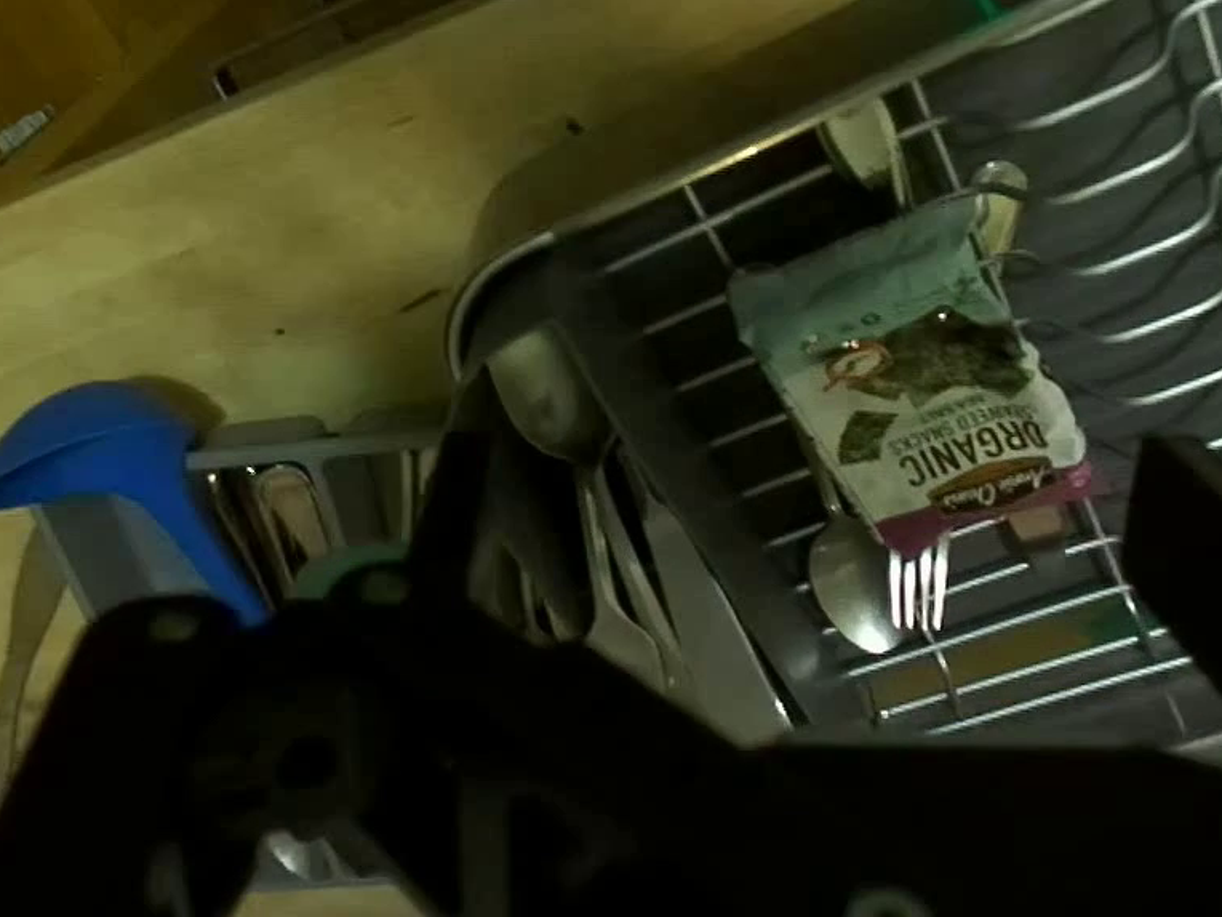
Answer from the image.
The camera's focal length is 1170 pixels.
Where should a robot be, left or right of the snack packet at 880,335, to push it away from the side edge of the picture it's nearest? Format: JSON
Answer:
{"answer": "right"}
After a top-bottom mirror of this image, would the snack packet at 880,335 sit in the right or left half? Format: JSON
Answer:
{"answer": "right"}
